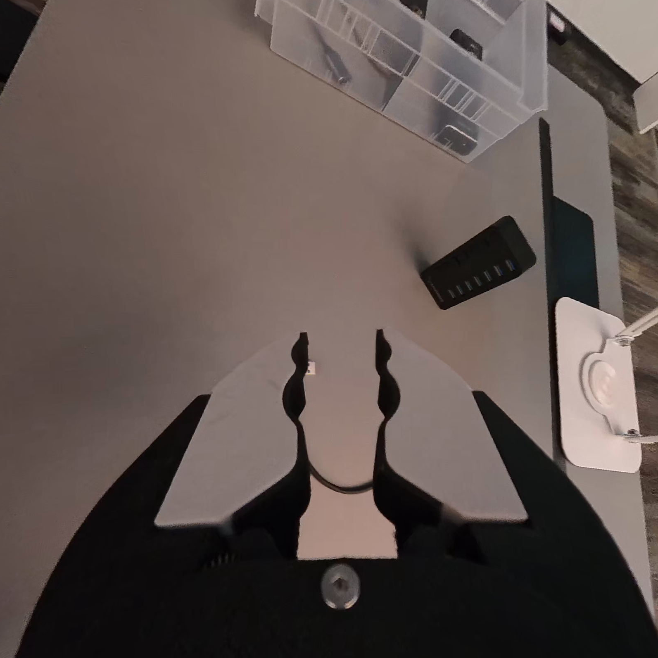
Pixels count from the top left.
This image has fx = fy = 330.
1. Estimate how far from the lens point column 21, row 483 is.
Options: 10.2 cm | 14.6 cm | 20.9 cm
20.9 cm
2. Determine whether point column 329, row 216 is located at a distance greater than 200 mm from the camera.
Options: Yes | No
Yes
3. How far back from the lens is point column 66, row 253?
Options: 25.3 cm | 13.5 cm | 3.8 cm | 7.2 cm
25.3 cm
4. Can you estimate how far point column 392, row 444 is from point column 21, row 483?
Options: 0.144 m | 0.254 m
0.254 m
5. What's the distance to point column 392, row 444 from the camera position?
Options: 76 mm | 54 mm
76 mm
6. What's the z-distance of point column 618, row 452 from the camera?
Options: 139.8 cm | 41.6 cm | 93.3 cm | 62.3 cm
41.6 cm
